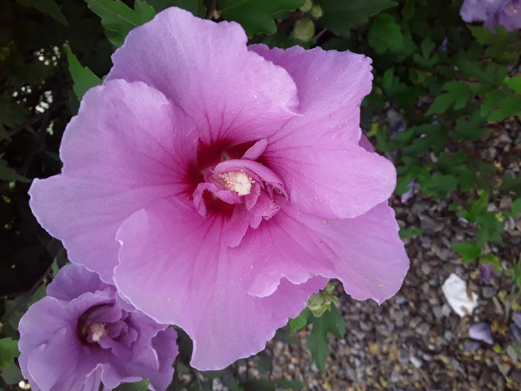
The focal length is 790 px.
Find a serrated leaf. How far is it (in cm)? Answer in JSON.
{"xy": [322, 335], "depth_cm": 35.9}
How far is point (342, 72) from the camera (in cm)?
19.4
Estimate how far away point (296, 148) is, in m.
0.21
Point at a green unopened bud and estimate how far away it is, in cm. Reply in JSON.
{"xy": [322, 300], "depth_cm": 29.0}
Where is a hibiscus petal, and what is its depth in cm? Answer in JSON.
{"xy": [198, 283], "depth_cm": 20.7}
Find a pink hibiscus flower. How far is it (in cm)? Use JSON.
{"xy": [225, 182], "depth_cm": 21.7}
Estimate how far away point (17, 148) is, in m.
0.41
